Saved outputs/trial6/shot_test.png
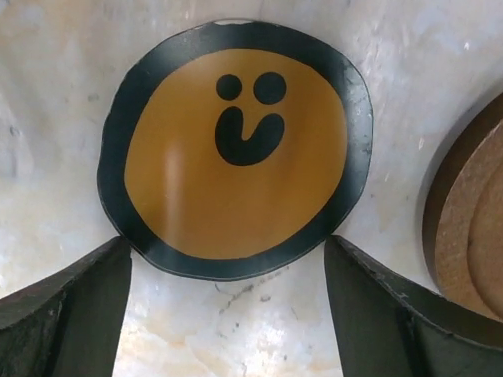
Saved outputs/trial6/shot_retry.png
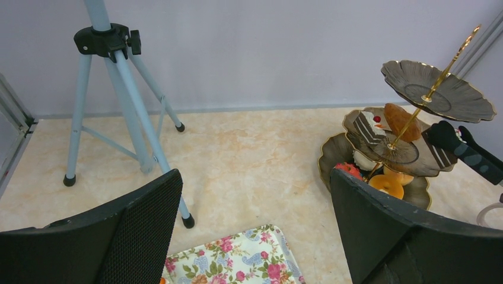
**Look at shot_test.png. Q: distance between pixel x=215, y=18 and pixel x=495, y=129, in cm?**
roughly 8.6 centimetres

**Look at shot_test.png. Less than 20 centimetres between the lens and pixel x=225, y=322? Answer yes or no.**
yes

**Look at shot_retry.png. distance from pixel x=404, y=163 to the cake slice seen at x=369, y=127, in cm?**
roughly 8.9 centimetres

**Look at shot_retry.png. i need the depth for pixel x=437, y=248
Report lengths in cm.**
roughly 6.1 centimetres

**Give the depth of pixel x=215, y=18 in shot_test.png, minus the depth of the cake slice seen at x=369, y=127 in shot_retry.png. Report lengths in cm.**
-35.9 centimetres

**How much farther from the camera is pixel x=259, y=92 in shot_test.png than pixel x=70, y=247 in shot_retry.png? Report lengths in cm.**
6.9 centimetres

